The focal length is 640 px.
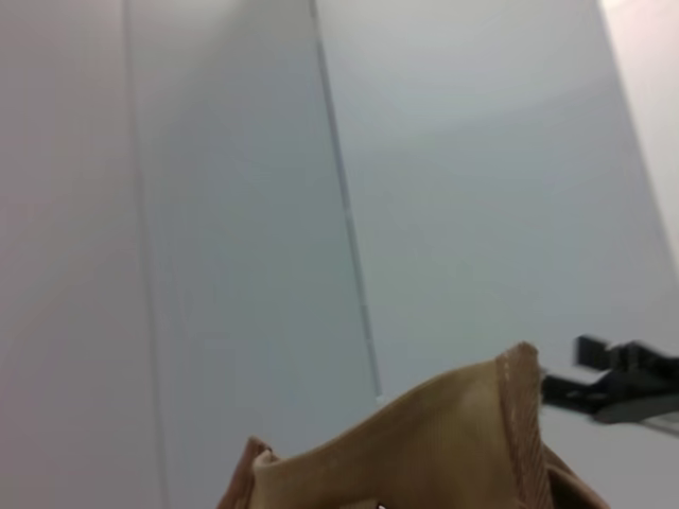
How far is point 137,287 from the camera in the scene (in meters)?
0.595

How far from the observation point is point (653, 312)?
81.5 centimetres

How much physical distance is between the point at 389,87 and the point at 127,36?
1.488 ft

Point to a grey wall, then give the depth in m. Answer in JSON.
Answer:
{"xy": [211, 211], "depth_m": 0.720}

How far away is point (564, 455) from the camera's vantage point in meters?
0.838

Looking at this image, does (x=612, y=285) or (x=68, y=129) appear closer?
(x=68, y=129)

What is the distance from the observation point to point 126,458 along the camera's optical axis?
536 millimetres

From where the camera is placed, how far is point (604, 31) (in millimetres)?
877

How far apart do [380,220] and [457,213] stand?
0.395 ft

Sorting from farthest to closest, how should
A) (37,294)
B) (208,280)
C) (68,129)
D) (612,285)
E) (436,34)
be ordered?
(436,34), (612,285), (208,280), (68,129), (37,294)

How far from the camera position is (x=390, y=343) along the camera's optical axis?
3.147ft

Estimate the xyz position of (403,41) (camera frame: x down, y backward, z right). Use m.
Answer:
(-0.333, -1.001, 0.110)

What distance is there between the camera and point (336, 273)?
3.075 feet

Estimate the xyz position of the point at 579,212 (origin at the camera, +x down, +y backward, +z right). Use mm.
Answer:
(-59, -864, 328)

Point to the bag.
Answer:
[467,444]

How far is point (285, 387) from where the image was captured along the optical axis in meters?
0.759

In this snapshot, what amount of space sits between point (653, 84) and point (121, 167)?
706 millimetres

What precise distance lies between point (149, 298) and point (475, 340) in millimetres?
484

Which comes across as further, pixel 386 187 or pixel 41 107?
pixel 386 187
